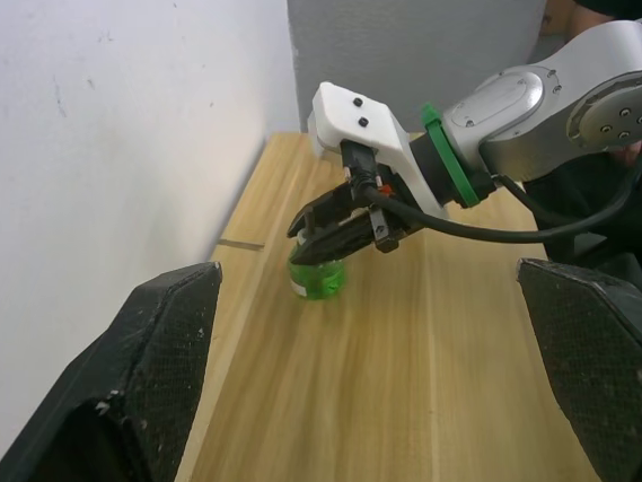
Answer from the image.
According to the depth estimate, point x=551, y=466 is 23.1 centimetres from the camera.
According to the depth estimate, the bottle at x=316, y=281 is 33.4 centimetres from the camera.
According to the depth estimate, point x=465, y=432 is 24.9 centimetres from the camera.
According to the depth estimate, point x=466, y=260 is 36.2 centimetres from the camera.
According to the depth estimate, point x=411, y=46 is 67.3 centimetres from the camera.
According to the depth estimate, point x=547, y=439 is 24.2 centimetres from the camera.
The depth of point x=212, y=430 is 26.8 centimetres.
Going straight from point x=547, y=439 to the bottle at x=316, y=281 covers 17.8 centimetres.
